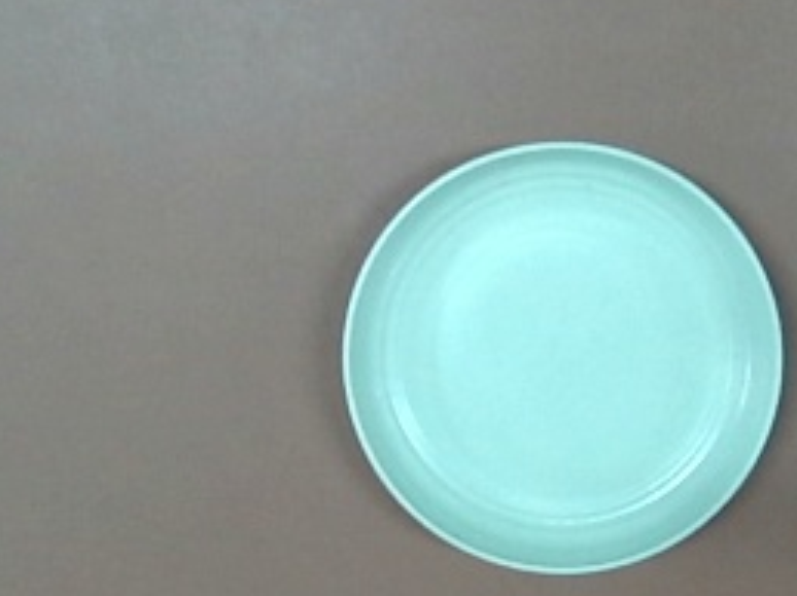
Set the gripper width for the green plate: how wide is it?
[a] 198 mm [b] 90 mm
[a]

